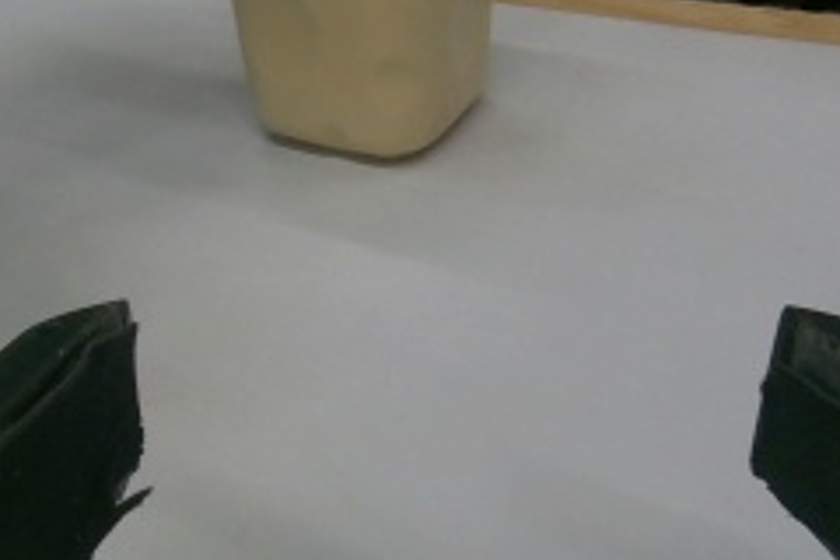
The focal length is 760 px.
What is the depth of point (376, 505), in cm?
17.9
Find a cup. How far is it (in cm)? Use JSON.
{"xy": [362, 19], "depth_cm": 25.6}
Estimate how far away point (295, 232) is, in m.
0.27
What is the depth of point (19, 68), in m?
0.41
